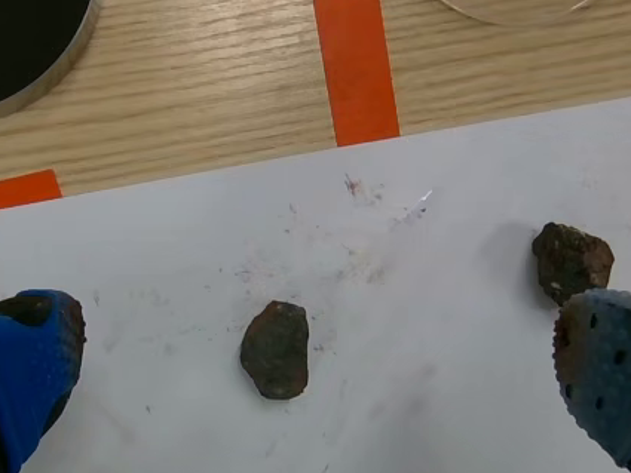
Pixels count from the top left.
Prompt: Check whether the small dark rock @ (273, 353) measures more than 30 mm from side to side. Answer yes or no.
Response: No

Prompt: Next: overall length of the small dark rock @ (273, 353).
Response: ~29 mm

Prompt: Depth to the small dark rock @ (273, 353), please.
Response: ~165 mm

